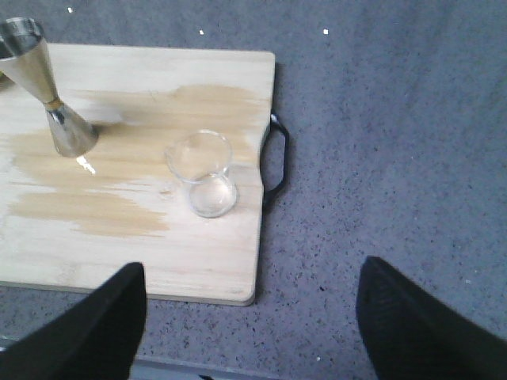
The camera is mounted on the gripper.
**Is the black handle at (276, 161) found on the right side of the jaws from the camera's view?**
yes

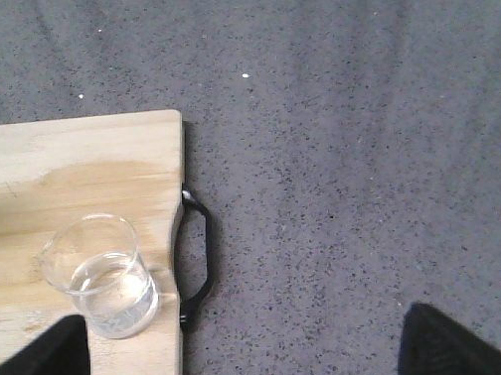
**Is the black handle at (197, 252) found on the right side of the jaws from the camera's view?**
no

